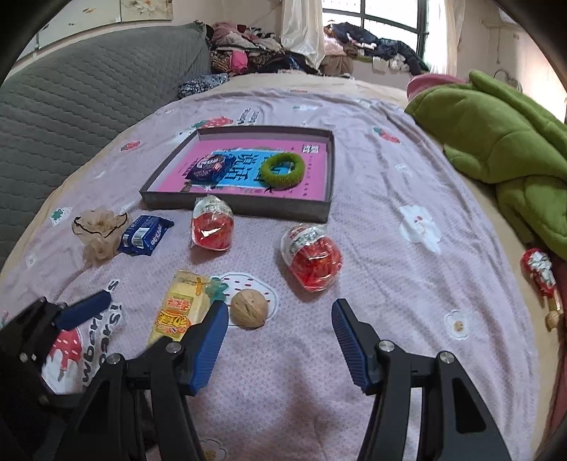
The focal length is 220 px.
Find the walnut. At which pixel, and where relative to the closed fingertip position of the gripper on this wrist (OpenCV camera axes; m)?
(249, 307), offset (-0.028, 0.013, 0.046)

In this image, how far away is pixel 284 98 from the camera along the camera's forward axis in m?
0.610

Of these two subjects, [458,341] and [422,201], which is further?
[422,201]

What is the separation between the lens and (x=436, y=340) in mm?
157

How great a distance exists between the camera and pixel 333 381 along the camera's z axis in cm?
15.0

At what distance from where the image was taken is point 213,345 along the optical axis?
0.306ft

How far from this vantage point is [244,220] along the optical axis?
0.279 m

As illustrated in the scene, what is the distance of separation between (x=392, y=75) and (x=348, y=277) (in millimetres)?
2832

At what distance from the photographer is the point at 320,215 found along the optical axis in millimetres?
268

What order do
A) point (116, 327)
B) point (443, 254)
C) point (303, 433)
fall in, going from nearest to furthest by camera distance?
1. point (303, 433)
2. point (116, 327)
3. point (443, 254)

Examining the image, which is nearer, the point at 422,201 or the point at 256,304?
the point at 256,304

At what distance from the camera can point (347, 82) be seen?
3.196 feet

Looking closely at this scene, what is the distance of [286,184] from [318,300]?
0.577 feet

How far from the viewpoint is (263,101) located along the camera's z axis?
59.2 centimetres

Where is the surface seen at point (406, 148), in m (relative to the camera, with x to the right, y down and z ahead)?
(0.288, -0.231, 0.404)

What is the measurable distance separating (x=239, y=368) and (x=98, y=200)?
0.432 m

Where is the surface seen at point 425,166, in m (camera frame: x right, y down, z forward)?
(0.300, -0.169, 0.357)

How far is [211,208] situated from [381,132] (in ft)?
1.472
